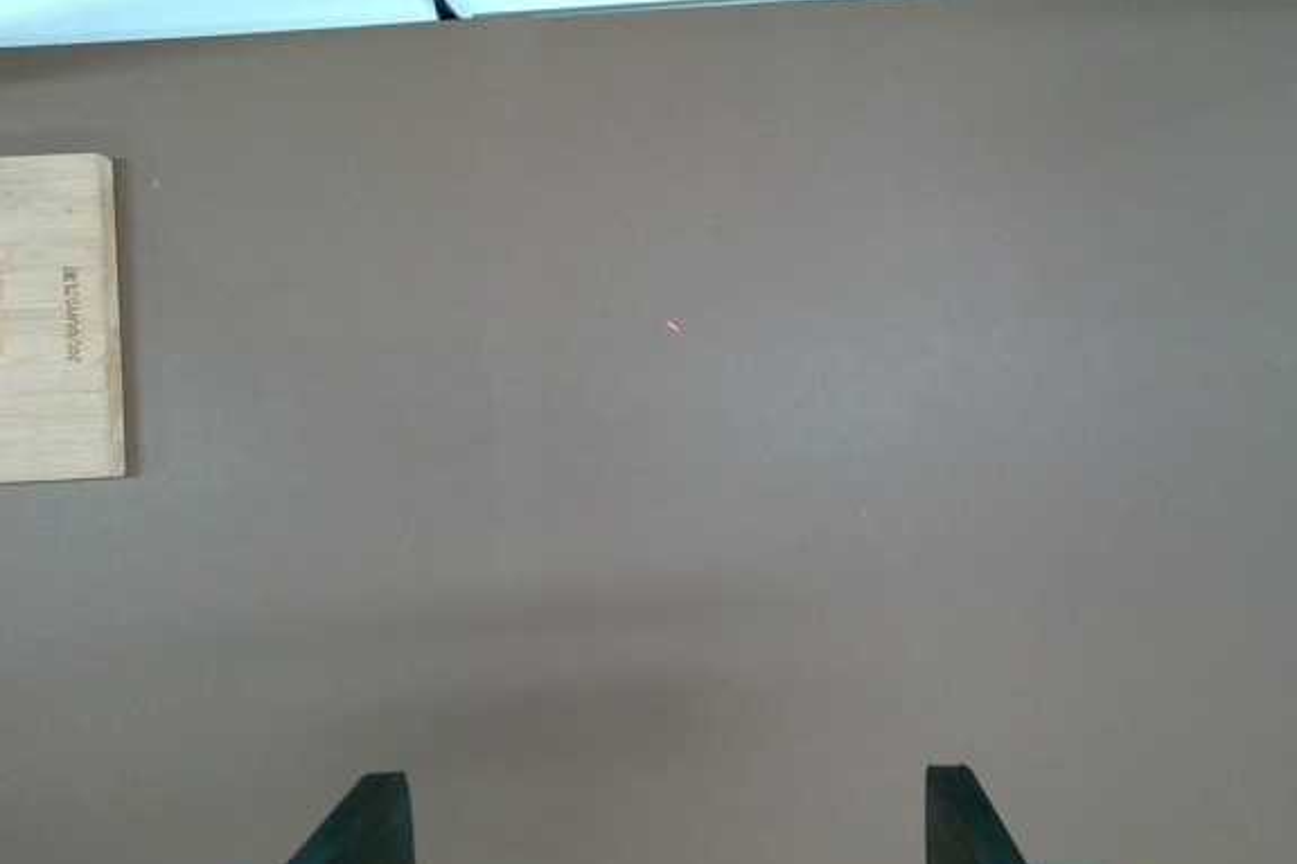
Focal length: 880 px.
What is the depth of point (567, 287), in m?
0.645
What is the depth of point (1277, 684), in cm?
63.3
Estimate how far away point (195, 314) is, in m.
0.647
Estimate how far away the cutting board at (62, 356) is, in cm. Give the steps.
Physical size ≈ 23.8 cm
Endpoints: (62, 156), (62, 479)
Apparent size = 479 - 156 = 323 px
Depth = focal length * physical size / apparent size = 880 * 23.8 / 323 = 64.8 cm
